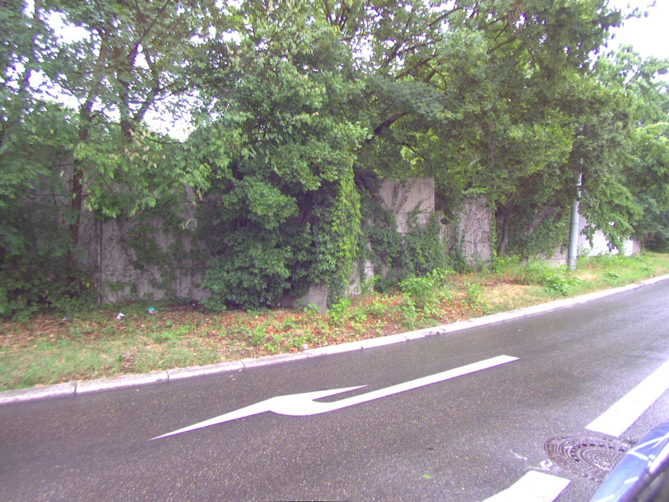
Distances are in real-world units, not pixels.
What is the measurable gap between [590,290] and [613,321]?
4746 mm

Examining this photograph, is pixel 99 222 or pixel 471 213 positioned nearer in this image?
pixel 99 222

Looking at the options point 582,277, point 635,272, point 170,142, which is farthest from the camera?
point 635,272

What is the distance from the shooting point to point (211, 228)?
8.67 meters

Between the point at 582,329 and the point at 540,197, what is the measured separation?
875 cm

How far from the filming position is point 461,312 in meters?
9.22

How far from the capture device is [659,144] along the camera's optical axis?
80.3ft

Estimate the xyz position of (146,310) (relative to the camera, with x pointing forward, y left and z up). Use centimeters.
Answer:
(784, 365, -111)

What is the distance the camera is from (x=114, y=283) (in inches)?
336

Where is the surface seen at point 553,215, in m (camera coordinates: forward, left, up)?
(19.63, -9.98, 1.58)

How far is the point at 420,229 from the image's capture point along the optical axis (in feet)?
39.6

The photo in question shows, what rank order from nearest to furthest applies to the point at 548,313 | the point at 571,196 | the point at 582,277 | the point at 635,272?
the point at 548,313 → the point at 582,277 → the point at 571,196 → the point at 635,272

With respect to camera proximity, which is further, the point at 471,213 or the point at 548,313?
the point at 471,213

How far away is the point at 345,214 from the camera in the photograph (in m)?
8.08

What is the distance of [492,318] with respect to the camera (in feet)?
29.1

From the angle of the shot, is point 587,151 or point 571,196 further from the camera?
point 571,196

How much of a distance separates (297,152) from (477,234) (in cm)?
1085

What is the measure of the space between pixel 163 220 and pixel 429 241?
705cm

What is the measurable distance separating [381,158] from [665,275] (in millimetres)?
17360

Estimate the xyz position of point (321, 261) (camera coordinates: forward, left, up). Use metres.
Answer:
(8.09, 0.26, -0.20)

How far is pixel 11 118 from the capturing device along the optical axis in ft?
14.2

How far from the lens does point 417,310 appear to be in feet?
26.0

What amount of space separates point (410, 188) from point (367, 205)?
67.9 inches
